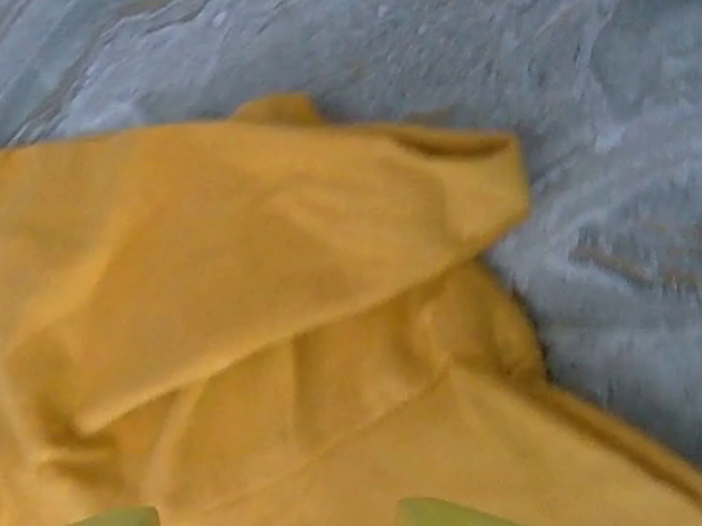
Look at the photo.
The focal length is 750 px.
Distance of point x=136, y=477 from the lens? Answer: 0.220 meters
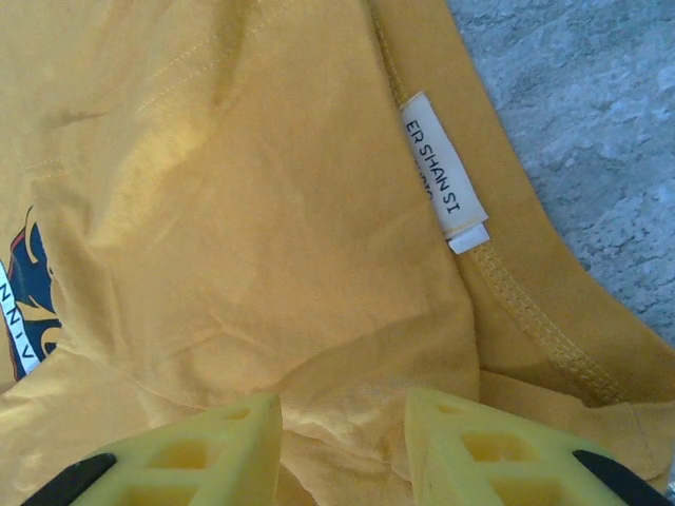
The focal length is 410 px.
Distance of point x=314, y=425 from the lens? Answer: 0.130 meters
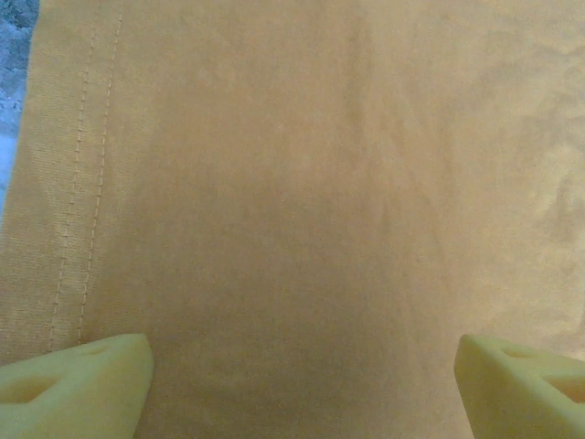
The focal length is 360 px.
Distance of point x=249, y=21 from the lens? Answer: 0.125 meters
